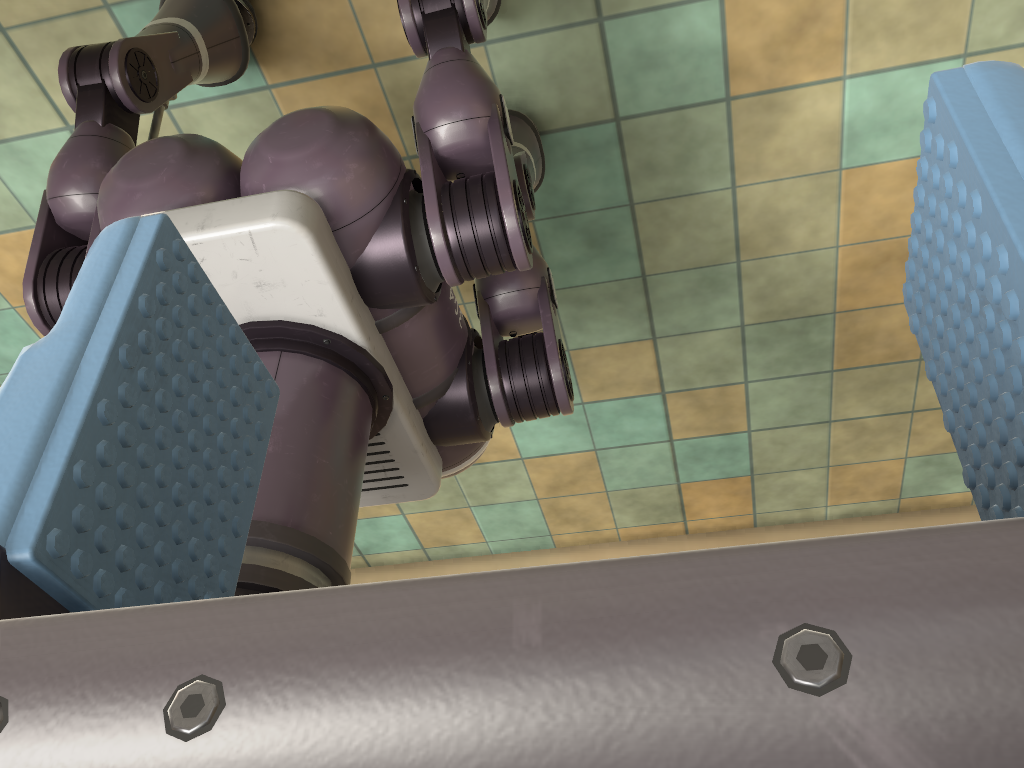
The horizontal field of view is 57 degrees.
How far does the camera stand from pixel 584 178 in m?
1.469

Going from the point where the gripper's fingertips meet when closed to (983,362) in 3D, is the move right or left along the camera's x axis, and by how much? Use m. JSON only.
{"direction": "right", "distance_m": 0.046}

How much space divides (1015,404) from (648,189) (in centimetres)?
143.2

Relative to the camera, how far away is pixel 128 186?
2.773 ft

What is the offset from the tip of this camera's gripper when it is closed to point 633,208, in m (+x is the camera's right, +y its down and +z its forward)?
(0.189, -0.263, 1.382)

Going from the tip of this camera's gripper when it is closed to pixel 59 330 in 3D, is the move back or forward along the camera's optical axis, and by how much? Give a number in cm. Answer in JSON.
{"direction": "back", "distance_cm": 1.8}

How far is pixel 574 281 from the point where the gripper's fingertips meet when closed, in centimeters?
151.8

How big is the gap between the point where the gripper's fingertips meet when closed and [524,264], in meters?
0.754

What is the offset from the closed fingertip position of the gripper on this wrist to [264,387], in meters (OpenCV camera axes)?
(-0.043, 0.018, 0.016)

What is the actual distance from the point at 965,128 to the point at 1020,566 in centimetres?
5.6

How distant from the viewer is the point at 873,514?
7.157 ft

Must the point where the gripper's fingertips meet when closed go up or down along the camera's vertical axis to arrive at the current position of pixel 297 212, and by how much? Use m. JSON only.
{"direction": "up", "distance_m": 0.125}

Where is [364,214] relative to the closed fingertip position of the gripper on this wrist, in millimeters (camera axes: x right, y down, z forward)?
(-135, -132, 704)

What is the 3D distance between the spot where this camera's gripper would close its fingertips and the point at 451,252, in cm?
75.5

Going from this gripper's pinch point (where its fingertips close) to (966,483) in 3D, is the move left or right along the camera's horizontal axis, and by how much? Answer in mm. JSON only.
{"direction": "right", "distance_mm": 49}

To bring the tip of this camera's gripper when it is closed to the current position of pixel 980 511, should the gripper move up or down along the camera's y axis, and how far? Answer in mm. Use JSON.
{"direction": "down", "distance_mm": 32}

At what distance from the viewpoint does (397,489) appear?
3.500 feet

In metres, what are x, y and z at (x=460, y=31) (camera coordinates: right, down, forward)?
(-0.050, -0.343, 0.920)

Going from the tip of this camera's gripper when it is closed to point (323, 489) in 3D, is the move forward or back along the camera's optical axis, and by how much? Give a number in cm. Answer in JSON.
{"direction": "forward", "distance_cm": 66.5}

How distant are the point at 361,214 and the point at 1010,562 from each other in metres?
0.805
